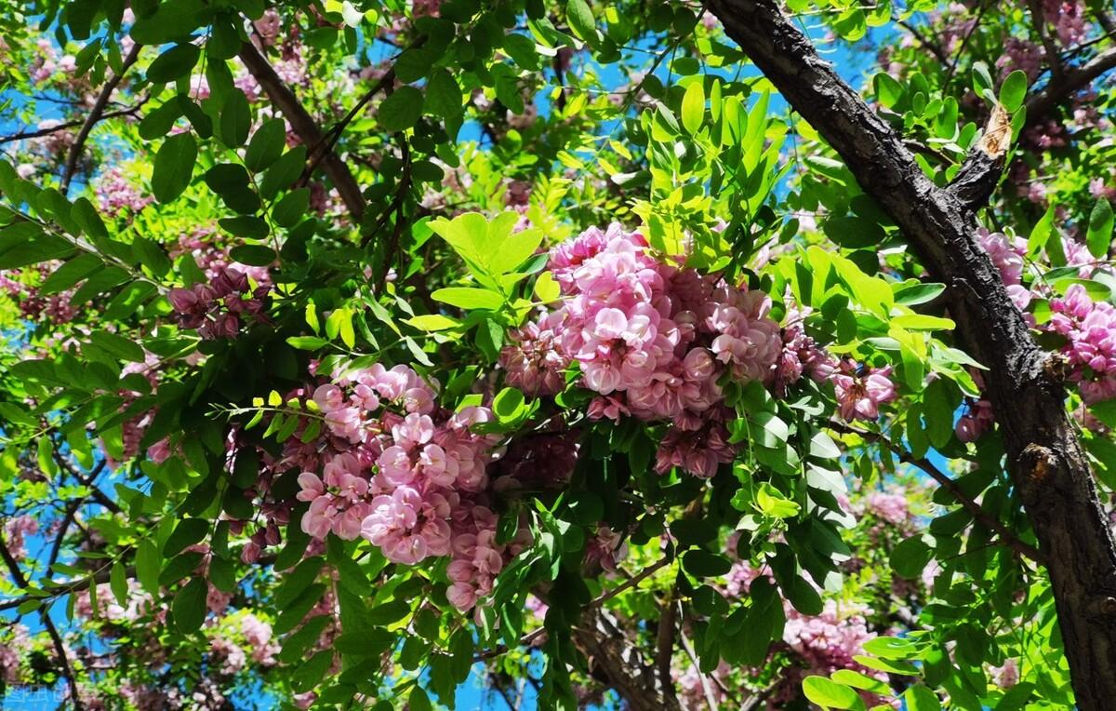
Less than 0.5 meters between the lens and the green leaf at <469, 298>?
no
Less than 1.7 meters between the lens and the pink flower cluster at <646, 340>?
yes
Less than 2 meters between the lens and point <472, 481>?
yes
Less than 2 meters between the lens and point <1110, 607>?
yes
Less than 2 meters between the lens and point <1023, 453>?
yes
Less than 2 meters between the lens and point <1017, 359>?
yes
